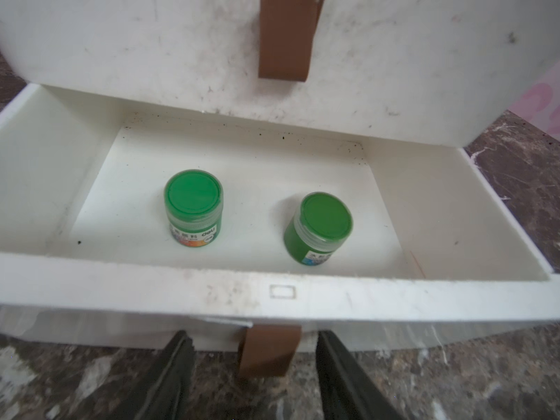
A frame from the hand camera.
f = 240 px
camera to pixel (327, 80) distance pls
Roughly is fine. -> 11 cm
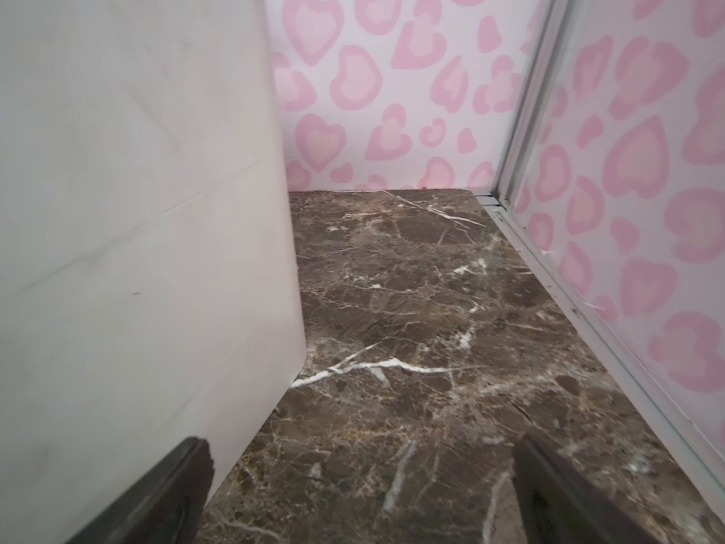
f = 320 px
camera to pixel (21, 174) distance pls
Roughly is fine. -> 7 cm
